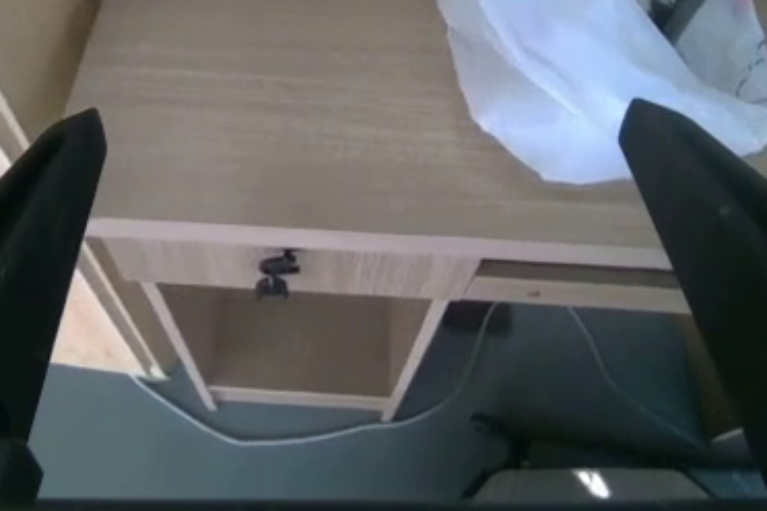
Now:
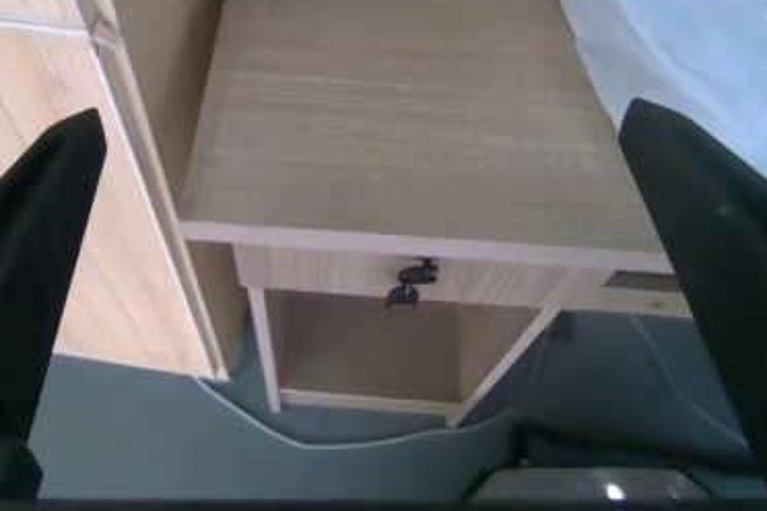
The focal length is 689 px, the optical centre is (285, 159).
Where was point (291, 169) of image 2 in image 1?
[151, 163]
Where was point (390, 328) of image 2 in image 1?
[316, 323]
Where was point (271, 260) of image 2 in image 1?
[143, 253]
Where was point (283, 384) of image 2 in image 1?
[211, 381]
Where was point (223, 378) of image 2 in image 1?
[159, 375]
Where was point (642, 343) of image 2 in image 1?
[577, 335]
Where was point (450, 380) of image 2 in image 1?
[381, 374]
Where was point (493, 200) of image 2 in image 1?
[349, 191]
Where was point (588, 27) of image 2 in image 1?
[456, 19]
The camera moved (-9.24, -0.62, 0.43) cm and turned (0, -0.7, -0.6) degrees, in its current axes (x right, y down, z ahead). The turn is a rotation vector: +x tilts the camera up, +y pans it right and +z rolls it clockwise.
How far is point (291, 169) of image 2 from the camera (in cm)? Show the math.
Match in image 1: (151, 163)
Lens distortion: small
Corrected for the turn = (151, 163) rotated by (0, 0.7, 0.6) degrees = (160, 162)
Parallax in x = 160 - 291 = -131 px
Pixels from centre = 160 - 285 = -125 px
Depth = (focal length * move right - pixels from centre * move ahead) / parallax = (689 * (-9.24) - (-125) * 0.43) / (-131) = (-6366.36 - (-53.75)) / (-131) = -6312.61 / (-131) = 48.2 cm
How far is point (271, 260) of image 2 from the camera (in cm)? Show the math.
Match in image 1: (143, 253)
Lens distortion: small
Corrected for the turn = (143, 253) rotated by (0, 0.7, 0.6) degrees = (151, 251)
Parallax in x = 151 - 271 = -120 px
Pixels from centre = 151 - 285 = -134 px
Depth = (focal length * move right - pixels from centre * move ahead) / parallax = (689 * (-9.24) - (-134) * 0.43) / (-120) = (-6366.36 - (-57.62)) / (-120) = -6308.74 / (-120) = 52.6 cm
